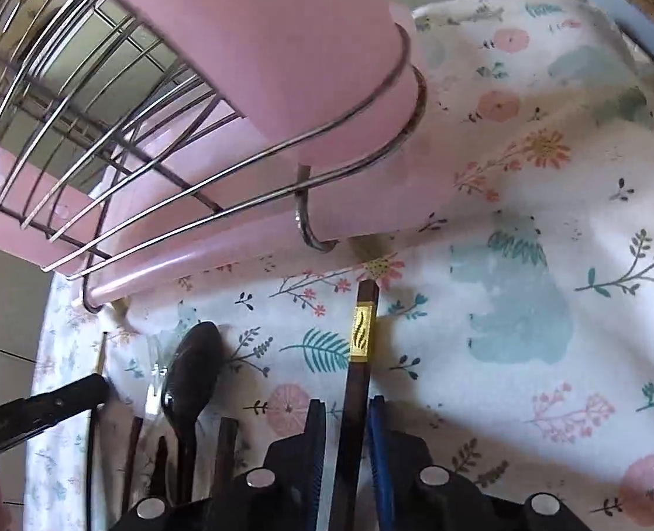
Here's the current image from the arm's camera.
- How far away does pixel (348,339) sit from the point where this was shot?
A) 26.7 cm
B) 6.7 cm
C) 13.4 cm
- C) 13.4 cm
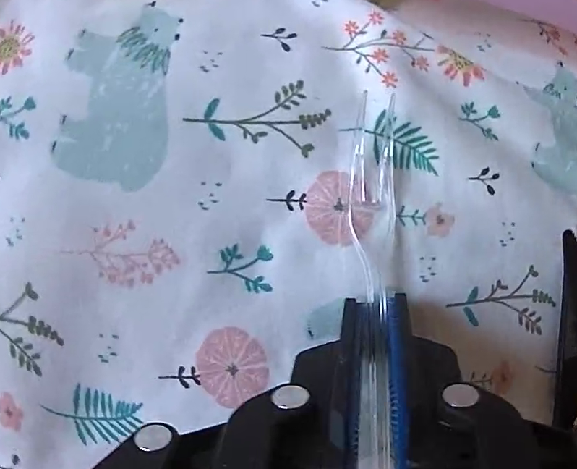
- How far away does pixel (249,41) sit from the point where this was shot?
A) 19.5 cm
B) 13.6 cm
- B) 13.6 cm
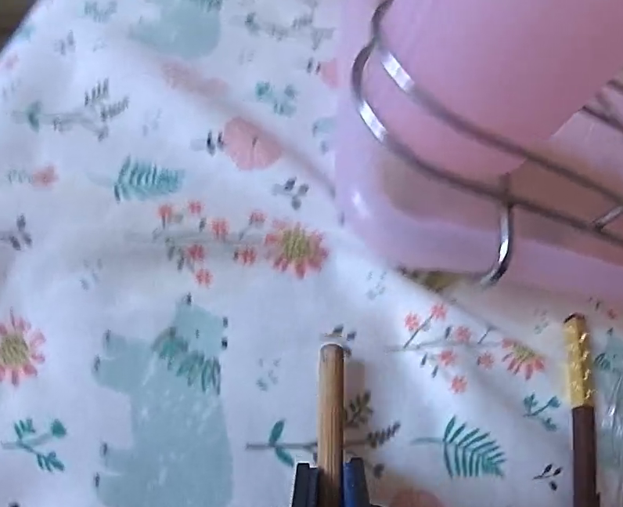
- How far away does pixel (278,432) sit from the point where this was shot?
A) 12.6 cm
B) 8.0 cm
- A) 12.6 cm
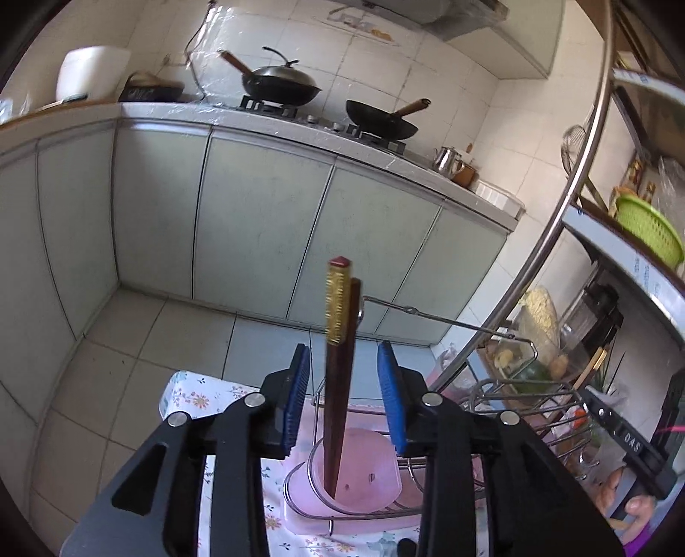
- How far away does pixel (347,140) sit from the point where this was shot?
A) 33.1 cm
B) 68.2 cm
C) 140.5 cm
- B) 68.2 cm
